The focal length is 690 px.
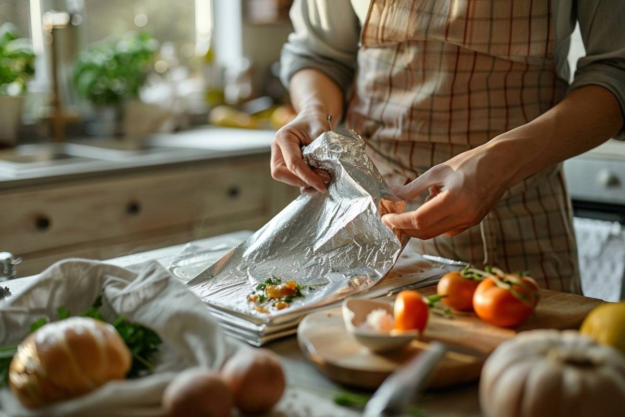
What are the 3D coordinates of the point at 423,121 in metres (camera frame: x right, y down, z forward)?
(0.20, -0.16, 1.25)

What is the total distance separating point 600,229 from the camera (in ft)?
5.55

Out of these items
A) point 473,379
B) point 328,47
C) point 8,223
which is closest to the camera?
point 473,379

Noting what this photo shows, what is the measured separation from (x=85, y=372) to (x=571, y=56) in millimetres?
1566

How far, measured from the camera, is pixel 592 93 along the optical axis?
3.62 ft

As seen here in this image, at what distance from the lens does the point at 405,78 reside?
128cm

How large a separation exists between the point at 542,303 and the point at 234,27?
2.40m

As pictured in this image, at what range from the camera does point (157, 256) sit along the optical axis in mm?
1192

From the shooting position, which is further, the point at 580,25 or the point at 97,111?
the point at 97,111

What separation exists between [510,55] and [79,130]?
1835 millimetres

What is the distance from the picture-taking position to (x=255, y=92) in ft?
10.2

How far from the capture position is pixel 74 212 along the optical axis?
1836 millimetres

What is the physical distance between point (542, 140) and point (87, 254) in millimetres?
1293

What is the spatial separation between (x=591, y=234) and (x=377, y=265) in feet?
2.92

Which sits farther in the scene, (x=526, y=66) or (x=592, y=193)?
(x=592, y=193)

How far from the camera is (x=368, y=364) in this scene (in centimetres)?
71

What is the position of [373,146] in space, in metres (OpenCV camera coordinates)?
(0.12, -0.12, 1.34)

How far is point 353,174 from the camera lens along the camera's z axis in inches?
42.8

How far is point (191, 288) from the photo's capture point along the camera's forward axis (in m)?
1.00

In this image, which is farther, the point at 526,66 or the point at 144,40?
the point at 144,40

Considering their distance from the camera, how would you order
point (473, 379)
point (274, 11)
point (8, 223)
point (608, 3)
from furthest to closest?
point (274, 11)
point (8, 223)
point (608, 3)
point (473, 379)

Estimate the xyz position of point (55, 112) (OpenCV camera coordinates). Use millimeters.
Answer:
(-871, -324, 2326)

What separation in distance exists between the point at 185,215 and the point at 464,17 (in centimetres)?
120
